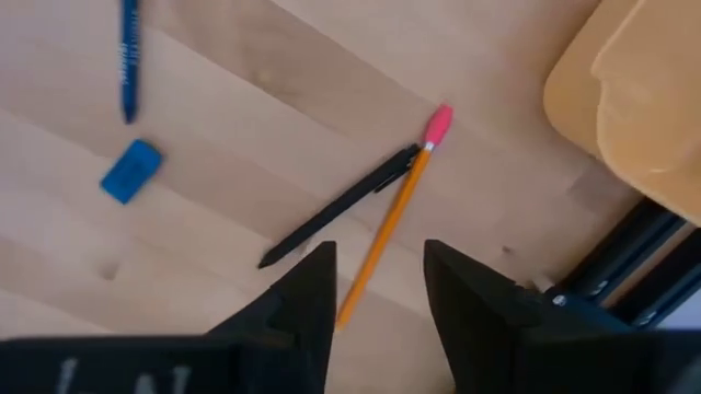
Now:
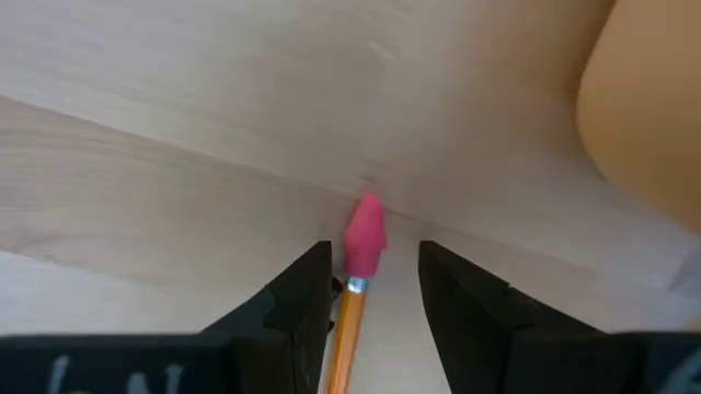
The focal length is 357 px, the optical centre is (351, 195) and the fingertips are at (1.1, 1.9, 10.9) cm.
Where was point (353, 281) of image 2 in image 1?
[428, 144]
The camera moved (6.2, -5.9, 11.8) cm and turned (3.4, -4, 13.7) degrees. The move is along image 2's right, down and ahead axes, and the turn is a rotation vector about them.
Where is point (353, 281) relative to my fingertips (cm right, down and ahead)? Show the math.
In image 1: (428, 144)
Lens distortion: small
With the camera's turn undone = (428, 144) rotated by (-3.4, 4, -13.7) degrees = (442, 145)
Disparity in y = 145 - 281 = -136 px
Pixels from centre = 145 - 195 = -50 px
Depth = (focal length * move down - pixels from centre * move ahead) / disparity = (357 * (-5.9) - (-50) * 11.8) / (-136) = (-2106.3 - (-590)) / (-136) = -1516.3 / (-136) = 11.1 cm
Right of the camera = (x - centre x) * depth / focal length = (353 - 351) * 11.1 / 357 = 0.1 cm
Down from the camera = (y - centre y) * depth / focal length = (281 - 195) * 11.1 / 357 = 2.7 cm
Offset = (right, down, depth) - fingertips = (0.1, 2.7, 11.1) - (1.1, 1.9, 10.9) = (-1.0, 0.8, 0.2) cm
Is that point where the fingertips would close? yes
